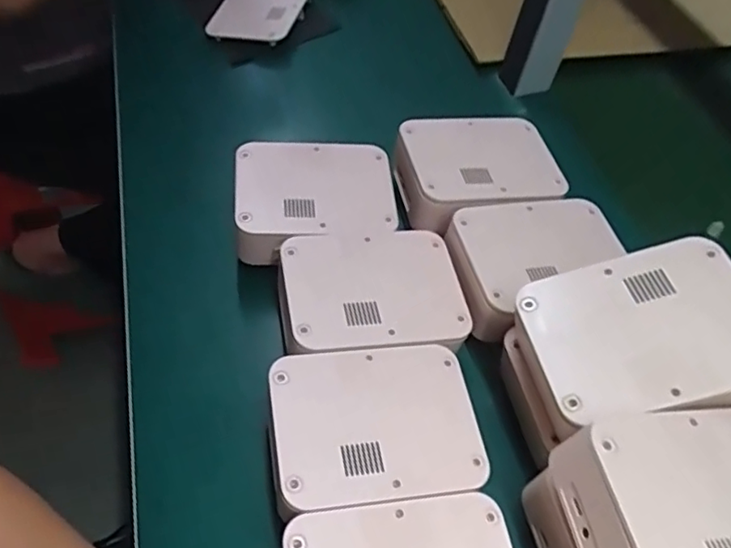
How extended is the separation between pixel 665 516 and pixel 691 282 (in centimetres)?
14.4

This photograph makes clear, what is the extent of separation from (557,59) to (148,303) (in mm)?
721

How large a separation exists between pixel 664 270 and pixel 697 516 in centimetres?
14.4

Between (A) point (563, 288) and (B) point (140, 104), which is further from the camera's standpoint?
(B) point (140, 104)

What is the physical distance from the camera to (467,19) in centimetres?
85.0

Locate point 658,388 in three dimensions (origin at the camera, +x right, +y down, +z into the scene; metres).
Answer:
(0.160, 0.063, 0.342)

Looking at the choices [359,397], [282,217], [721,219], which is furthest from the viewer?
[721,219]

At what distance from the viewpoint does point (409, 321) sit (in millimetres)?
423

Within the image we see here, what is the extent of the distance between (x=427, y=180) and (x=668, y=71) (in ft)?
1.250

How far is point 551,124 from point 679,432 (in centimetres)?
38.6

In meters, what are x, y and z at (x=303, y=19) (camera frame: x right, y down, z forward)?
(-0.071, -0.293, 0.696)

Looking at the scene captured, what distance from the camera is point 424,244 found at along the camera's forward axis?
0.467 metres

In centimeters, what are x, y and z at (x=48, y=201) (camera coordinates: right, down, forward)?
(-49.7, -11.3, 92.2)

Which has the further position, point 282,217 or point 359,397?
point 282,217

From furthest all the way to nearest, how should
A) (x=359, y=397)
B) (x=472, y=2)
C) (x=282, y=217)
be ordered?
1. (x=472, y=2)
2. (x=282, y=217)
3. (x=359, y=397)

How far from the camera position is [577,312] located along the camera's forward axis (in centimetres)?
37.7

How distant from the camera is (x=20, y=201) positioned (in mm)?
919

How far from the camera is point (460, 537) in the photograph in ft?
1.128

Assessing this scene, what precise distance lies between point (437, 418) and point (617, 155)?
0.405 metres

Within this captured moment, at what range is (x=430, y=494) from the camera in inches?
14.01

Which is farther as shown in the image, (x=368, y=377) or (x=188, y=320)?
(x=188, y=320)

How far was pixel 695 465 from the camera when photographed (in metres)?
0.319

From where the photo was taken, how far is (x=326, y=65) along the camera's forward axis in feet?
2.401
